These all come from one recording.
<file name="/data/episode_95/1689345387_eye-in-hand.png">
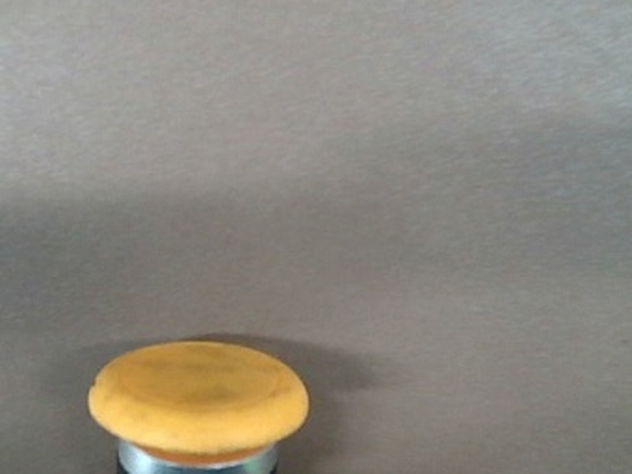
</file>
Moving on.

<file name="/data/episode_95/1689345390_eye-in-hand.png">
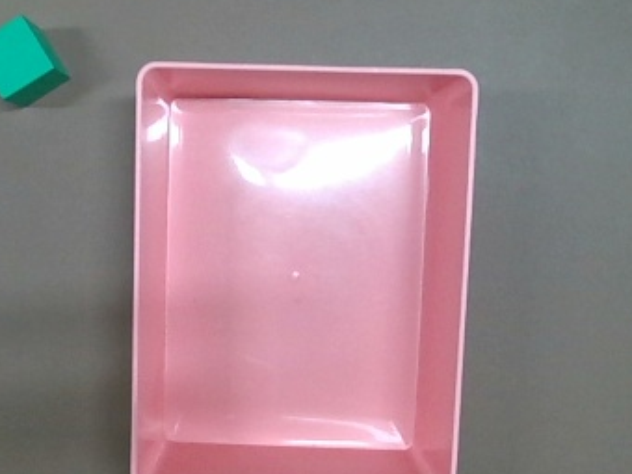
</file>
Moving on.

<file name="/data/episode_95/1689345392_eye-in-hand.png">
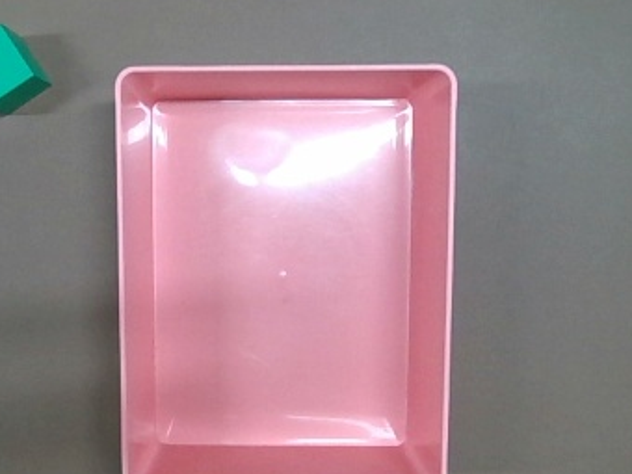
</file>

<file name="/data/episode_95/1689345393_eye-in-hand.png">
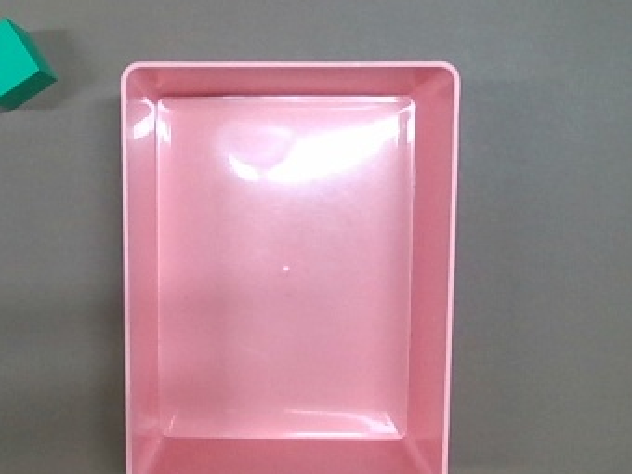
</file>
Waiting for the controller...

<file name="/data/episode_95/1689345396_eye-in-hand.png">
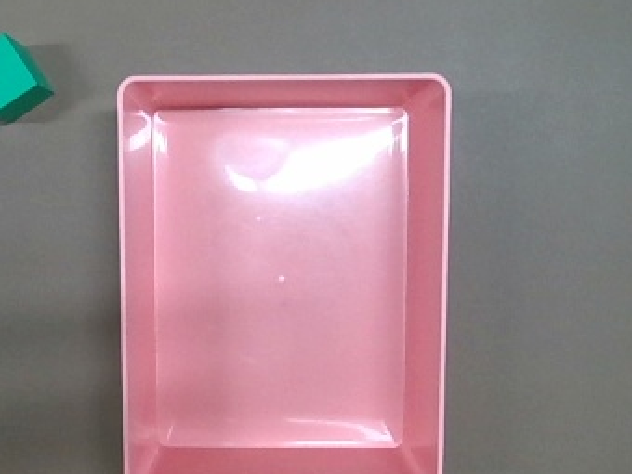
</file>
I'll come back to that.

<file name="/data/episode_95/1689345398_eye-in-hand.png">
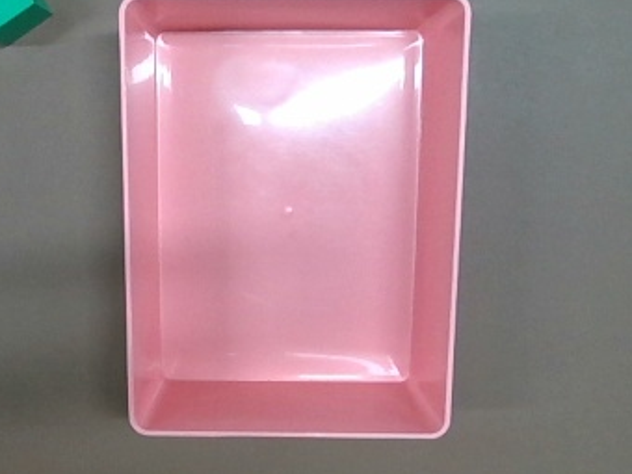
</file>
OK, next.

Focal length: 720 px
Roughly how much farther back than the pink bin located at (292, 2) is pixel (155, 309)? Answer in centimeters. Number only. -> 8.1
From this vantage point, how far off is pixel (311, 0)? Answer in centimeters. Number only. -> 51.0
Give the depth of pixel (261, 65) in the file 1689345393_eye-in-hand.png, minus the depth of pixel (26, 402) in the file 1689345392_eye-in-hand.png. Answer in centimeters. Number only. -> -9.2
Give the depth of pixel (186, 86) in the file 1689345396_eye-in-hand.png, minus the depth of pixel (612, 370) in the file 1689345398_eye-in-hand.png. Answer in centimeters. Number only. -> -11.0
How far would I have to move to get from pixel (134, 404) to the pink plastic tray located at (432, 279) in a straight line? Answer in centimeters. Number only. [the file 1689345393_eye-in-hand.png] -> 25.2
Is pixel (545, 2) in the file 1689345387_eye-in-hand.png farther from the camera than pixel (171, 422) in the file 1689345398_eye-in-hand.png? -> no
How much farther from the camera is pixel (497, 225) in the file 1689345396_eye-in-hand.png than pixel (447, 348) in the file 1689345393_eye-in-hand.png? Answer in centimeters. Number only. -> 9.8
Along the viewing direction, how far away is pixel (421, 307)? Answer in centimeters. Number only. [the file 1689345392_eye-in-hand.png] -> 59.6
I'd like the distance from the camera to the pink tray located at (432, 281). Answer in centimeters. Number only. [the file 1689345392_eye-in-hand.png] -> 56.2
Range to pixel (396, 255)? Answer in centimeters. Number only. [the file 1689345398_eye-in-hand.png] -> 62.4
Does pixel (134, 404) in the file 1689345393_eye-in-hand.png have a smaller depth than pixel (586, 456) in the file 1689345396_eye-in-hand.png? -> yes
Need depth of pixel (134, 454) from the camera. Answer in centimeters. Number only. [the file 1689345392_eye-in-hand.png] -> 54.4
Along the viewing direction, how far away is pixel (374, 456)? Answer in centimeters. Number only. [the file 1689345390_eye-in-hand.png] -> 61.5
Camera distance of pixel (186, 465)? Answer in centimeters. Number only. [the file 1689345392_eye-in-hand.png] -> 58.0
